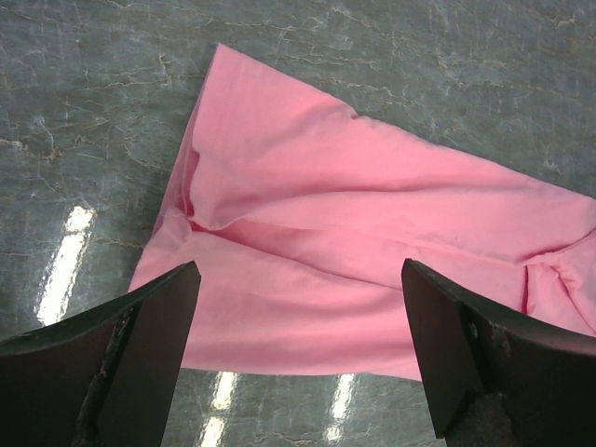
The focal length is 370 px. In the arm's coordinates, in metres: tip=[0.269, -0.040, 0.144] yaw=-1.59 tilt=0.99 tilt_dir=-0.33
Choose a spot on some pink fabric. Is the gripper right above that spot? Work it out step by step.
Pink fabric: pixel (301, 200)
Going straight down, the gripper lands at: (231, 258)
Offset right in the picture ~ 0.050 m
Offset up in the picture ~ 0.042 m
Picture right, in the arm's axes = (cos(yaw), sin(yaw)) = (cos(-1.59), sin(-1.59)) = (-0.019, -1.000)
Picture up, in the arm's axes = (-sin(yaw), cos(yaw)) = (1.000, -0.019)
Move = offset right * picture right + offset up * picture up = 0.050 * (-0.019, -1.000) + 0.042 * (1.000, -0.019) = (0.041, -0.051) m
New position = tip + move = (0.269, -0.040) + (0.041, -0.051) = (0.310, -0.091) m
Length of the move = sqrt(0.041**2 + (-0.051)**2) = 0.065 m
Lined up (within 0.02 m)? 0.065 >= 0.02, so no
